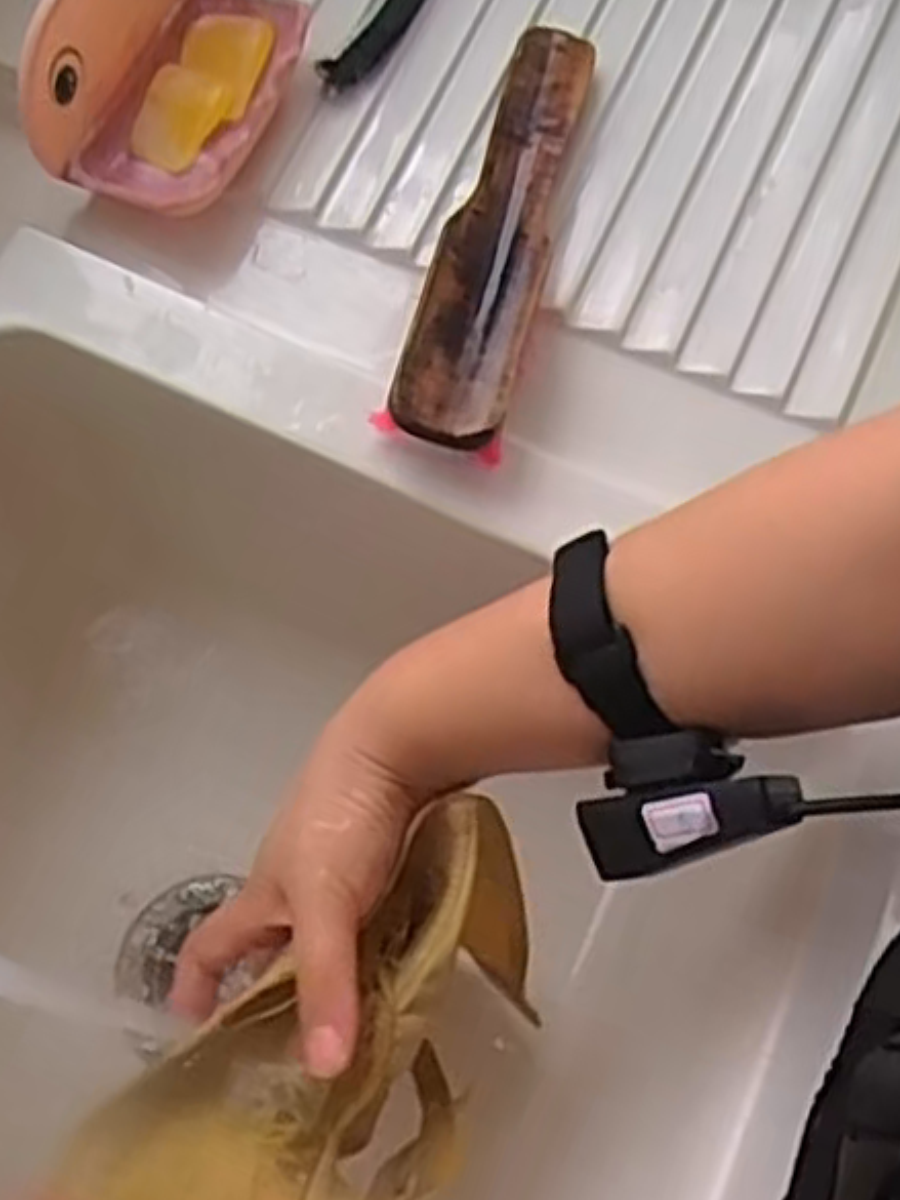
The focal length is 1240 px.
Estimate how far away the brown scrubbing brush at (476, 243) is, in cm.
53.7
